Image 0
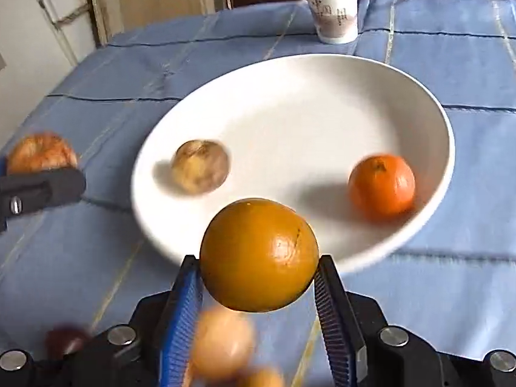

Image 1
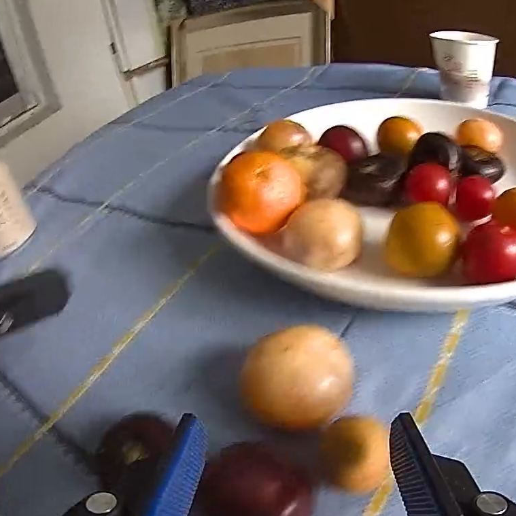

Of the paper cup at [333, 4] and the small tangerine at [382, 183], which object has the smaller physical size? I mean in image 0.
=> small tangerine
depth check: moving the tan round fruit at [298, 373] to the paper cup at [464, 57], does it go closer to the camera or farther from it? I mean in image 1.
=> farther
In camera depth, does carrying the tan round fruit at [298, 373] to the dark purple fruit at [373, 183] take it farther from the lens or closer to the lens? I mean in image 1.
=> farther
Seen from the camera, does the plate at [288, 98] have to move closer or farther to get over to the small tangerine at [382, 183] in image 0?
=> closer
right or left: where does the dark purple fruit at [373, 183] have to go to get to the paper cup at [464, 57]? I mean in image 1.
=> right
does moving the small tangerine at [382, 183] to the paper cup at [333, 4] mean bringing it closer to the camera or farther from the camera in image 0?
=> farther
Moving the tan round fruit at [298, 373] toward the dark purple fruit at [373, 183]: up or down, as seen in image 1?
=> up
